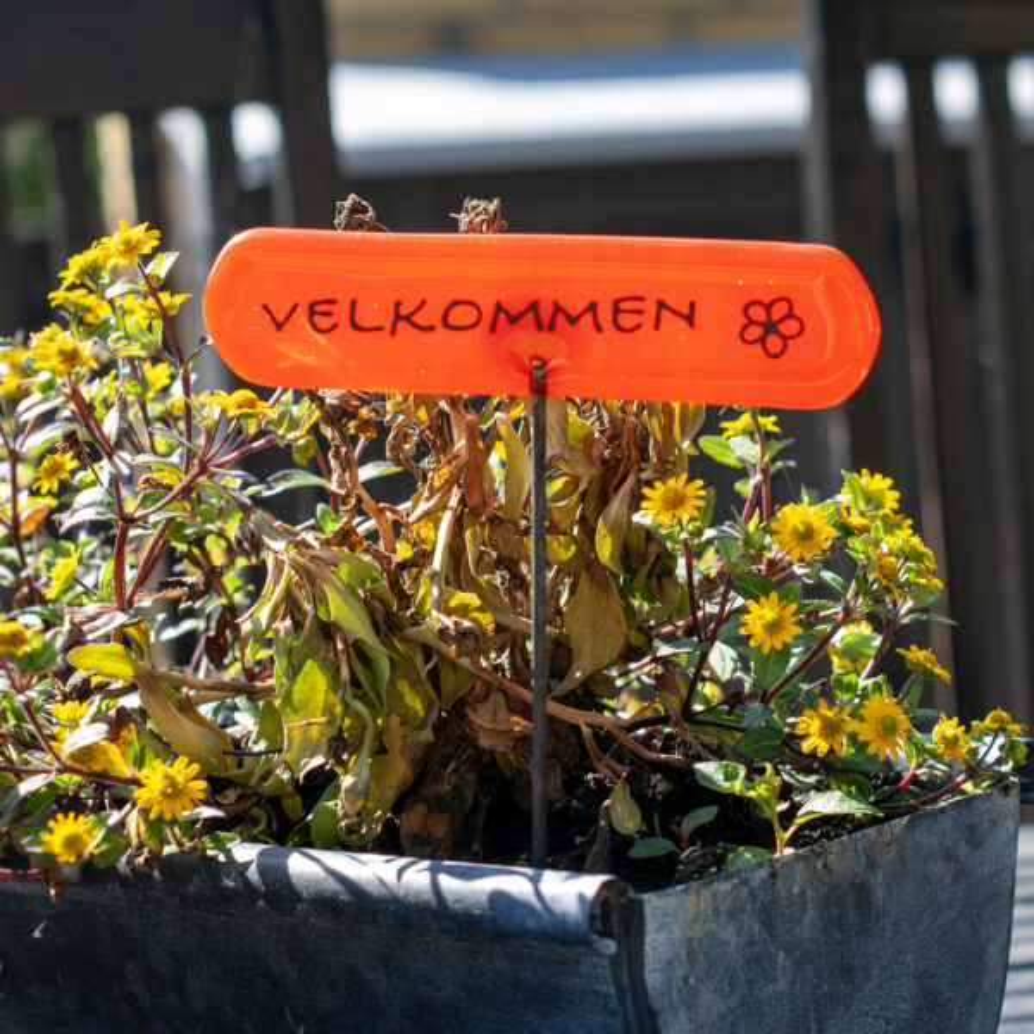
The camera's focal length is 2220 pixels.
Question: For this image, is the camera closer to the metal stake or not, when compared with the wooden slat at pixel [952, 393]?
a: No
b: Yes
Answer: b: Yes

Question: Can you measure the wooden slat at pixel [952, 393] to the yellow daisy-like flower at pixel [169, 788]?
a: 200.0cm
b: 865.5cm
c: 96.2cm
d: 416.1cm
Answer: c: 96.2cm

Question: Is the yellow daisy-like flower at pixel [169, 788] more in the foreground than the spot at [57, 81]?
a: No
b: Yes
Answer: b: Yes

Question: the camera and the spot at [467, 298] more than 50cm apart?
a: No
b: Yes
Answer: b: Yes

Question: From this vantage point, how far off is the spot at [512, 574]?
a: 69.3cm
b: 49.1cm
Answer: a: 69.3cm

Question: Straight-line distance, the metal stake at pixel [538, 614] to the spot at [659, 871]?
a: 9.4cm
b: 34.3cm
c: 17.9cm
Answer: a: 9.4cm

